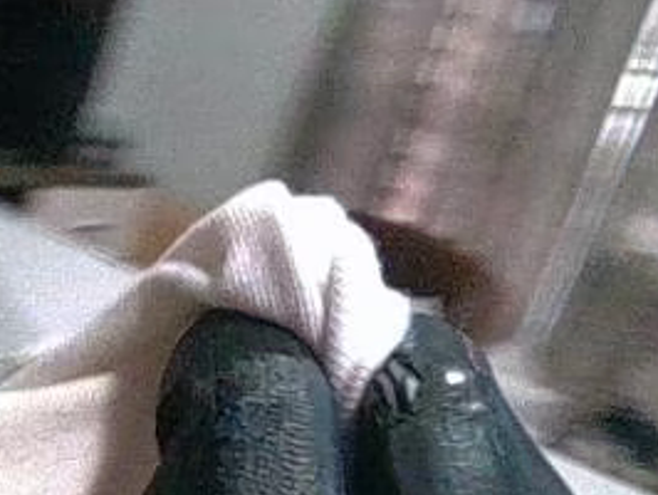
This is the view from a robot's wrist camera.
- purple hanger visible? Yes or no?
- no
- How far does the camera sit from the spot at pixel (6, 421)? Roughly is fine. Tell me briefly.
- Looks like 100 millimetres.
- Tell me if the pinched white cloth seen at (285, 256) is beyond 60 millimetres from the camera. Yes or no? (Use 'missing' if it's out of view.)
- yes
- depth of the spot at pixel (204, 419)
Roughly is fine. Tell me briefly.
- Maybe 68 millimetres.
